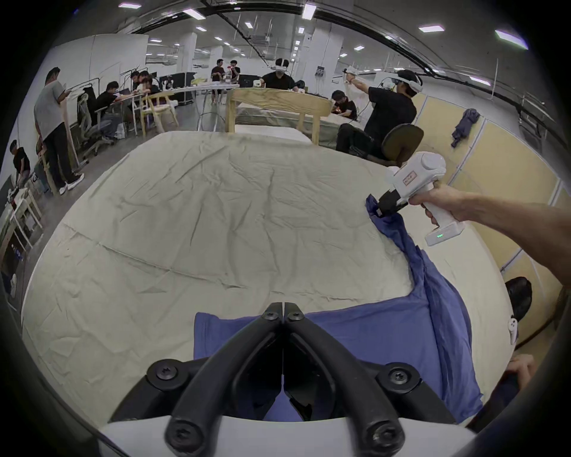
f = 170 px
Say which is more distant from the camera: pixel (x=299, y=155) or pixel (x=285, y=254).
pixel (x=299, y=155)
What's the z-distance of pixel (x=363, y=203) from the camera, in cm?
about 45.8 cm
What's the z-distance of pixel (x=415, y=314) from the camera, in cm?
about 23.7 cm
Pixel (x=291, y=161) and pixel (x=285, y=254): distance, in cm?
about 38.2 cm
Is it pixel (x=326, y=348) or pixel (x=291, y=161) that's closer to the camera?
pixel (x=326, y=348)
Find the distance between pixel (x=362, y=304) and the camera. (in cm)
about 24.5 cm
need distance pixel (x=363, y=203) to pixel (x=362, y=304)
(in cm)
about 30.9 cm
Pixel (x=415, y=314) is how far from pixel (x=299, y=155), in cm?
about 61.2 cm
